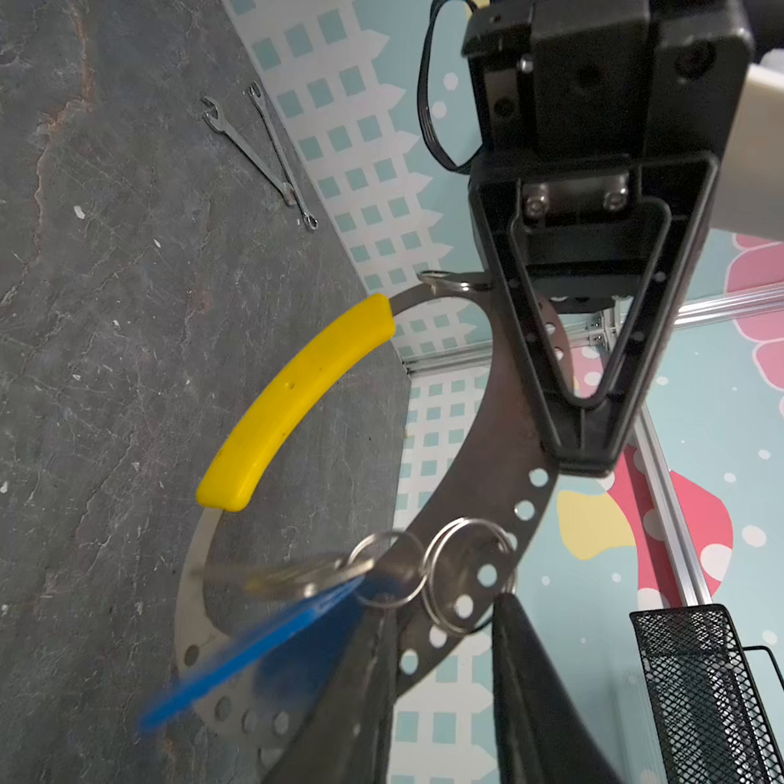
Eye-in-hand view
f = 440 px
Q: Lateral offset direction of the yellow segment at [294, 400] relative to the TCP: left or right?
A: Left.
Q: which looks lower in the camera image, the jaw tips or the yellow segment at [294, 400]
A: The jaw tips.
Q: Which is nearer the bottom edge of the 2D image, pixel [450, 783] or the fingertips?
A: Pixel [450, 783].
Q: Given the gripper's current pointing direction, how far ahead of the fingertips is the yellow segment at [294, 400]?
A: Approx. 6.0 cm.
